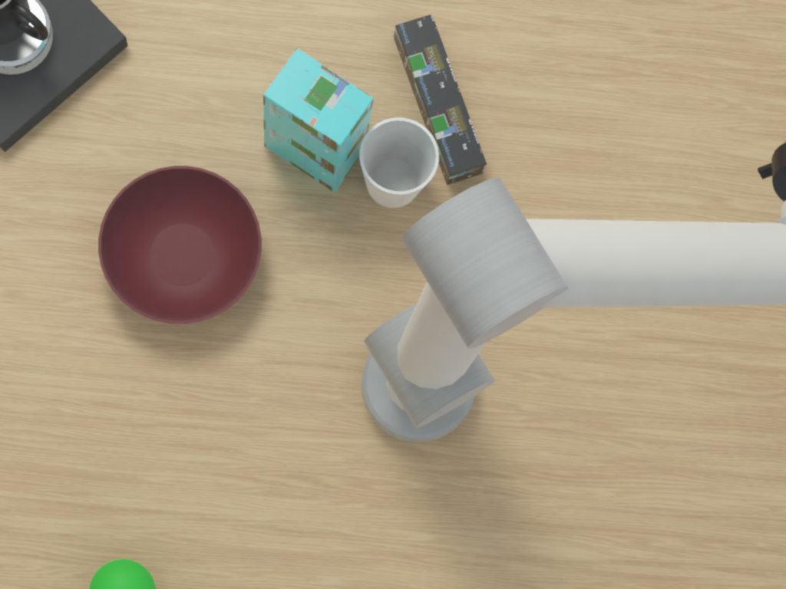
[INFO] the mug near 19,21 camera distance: 1.98 m
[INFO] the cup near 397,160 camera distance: 2.07 m
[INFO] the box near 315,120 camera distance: 1.89 m
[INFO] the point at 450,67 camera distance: 2.06 m
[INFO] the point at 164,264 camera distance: 2.03 m
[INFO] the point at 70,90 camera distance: 2.05 m
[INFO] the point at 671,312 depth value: 2.06 m
